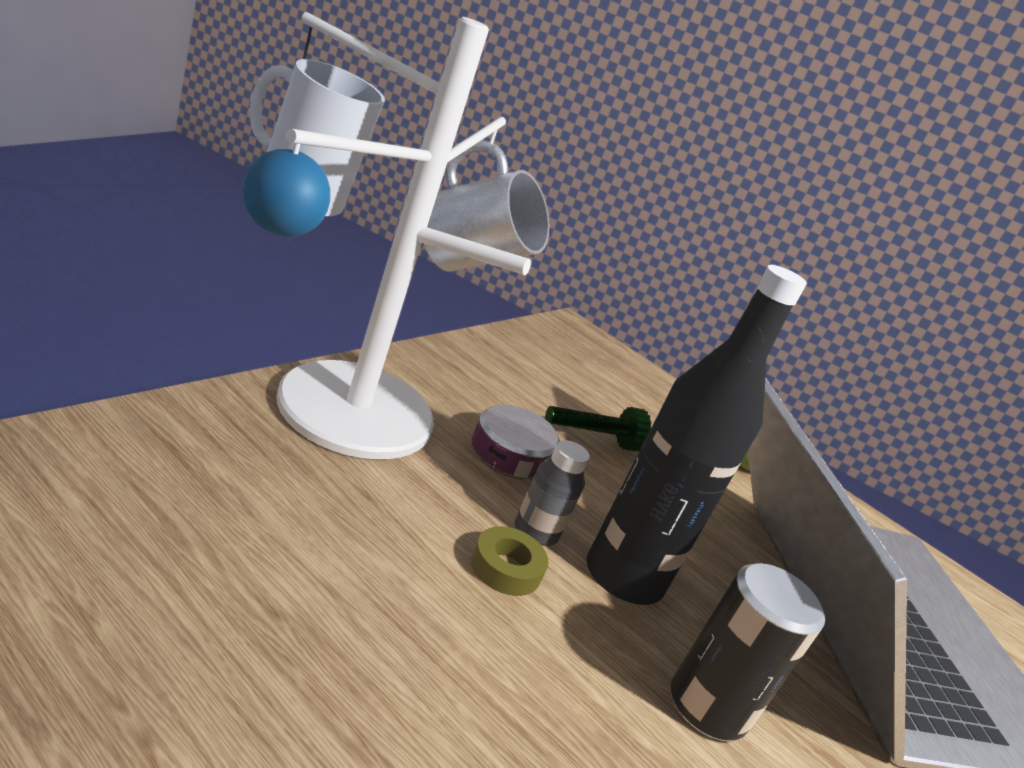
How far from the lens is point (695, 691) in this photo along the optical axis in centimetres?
62.0

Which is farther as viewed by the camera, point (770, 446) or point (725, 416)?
point (770, 446)

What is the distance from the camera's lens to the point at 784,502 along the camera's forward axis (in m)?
0.800

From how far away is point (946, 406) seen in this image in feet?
10.379

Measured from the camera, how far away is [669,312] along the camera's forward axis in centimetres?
345.6

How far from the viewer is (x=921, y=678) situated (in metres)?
0.755

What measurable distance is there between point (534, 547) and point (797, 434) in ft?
0.780

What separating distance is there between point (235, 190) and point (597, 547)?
3.403 m

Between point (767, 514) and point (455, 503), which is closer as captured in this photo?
point (455, 503)

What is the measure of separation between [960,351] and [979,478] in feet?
1.655

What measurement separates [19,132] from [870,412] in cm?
349.0

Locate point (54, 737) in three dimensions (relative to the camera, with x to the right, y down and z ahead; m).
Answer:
(-0.249, 0.192, 0.463)

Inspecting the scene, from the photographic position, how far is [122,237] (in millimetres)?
3011

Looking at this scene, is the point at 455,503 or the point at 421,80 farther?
the point at 455,503

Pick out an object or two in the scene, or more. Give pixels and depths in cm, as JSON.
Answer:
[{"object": "laptop", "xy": [870, 614], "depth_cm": 62.9}, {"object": "can", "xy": [746, 651], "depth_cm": 58.7}]

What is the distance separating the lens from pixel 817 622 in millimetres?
582

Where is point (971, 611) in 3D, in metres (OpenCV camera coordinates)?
(0.478, 0.236, 0.886)

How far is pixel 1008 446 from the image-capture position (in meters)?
3.126
